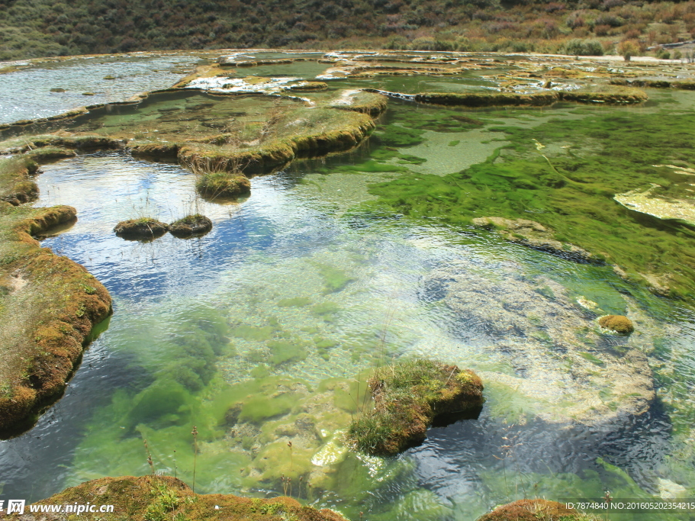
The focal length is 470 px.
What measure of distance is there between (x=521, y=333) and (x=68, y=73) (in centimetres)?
3401

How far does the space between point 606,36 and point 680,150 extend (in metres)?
39.3

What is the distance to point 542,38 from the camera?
163ft

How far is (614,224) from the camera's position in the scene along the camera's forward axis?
10.0 meters

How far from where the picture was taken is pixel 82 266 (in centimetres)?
790

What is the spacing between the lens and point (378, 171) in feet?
44.6

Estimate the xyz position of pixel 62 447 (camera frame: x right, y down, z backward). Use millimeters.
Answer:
(-2997, 1969, -4898)

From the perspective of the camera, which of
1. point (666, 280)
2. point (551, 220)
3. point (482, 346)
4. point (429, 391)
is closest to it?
point (429, 391)

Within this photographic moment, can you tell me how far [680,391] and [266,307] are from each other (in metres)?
5.67

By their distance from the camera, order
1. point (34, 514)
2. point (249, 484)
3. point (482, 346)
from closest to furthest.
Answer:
point (34, 514) < point (249, 484) < point (482, 346)

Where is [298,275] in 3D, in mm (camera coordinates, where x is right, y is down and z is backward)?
(-870, 272, -8313)

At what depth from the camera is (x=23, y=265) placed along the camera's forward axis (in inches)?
306

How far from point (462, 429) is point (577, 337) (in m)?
2.54

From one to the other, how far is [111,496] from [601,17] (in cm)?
5985

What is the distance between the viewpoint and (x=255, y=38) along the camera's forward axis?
51349 millimetres

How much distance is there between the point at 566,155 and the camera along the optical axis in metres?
14.6

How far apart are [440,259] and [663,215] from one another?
558cm

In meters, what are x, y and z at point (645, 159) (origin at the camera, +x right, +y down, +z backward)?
(8.90, -3.01, -14.05)

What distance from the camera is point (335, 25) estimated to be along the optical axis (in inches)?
2154

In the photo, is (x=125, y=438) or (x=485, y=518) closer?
(x=485, y=518)

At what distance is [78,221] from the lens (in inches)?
403

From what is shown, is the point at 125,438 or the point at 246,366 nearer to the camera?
the point at 125,438

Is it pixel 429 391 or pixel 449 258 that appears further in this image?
pixel 449 258
